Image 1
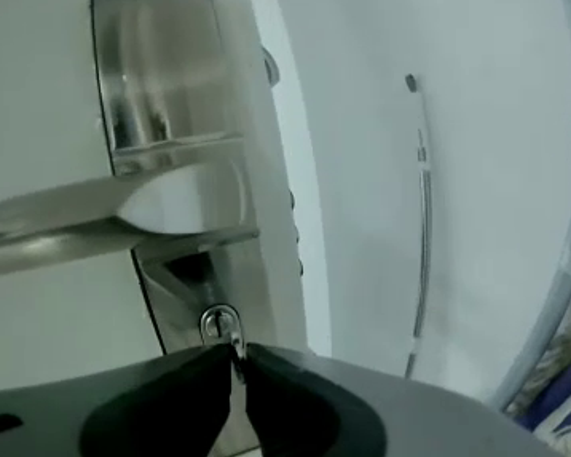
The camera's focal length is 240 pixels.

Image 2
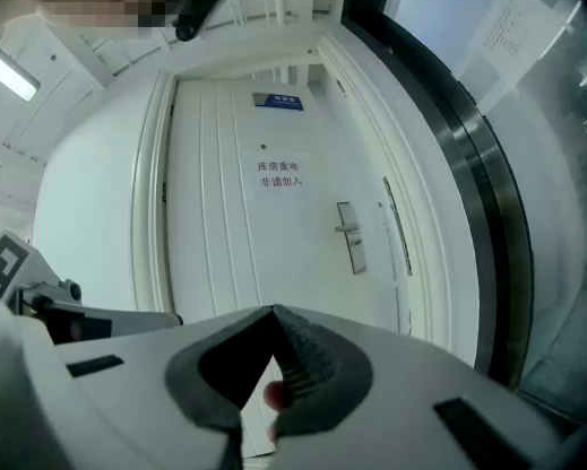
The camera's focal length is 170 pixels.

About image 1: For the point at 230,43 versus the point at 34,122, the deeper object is the point at 230,43.
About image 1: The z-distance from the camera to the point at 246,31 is 5 inches.
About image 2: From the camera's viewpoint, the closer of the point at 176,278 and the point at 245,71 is the point at 176,278.
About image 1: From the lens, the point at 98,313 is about 5 inches away.
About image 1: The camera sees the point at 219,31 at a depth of 5 inches.
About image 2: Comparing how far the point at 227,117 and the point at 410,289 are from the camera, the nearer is the point at 410,289.
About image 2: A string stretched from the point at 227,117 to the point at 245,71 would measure 16 inches.
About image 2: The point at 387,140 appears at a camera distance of 22 inches.
